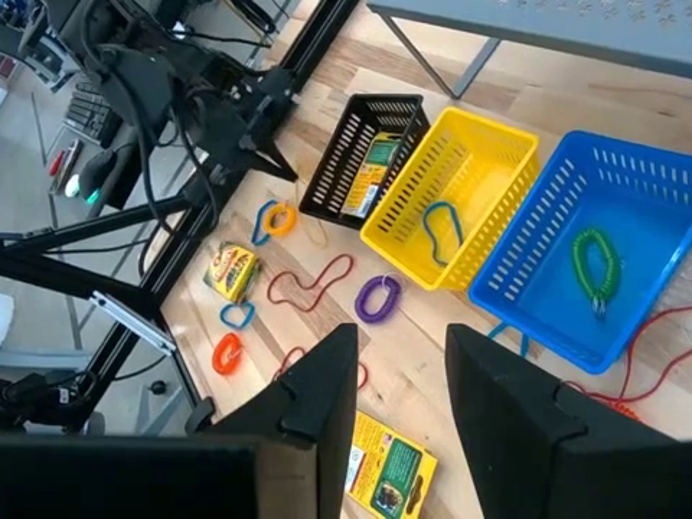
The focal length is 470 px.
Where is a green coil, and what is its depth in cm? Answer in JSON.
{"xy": [599, 293], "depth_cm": 34.8}
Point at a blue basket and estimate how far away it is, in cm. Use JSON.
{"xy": [619, 186], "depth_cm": 36.8}
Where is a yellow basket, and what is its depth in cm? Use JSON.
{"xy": [470, 167], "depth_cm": 47.5}
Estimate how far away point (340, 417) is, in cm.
7.6
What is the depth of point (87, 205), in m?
1.010
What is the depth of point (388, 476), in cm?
40.6
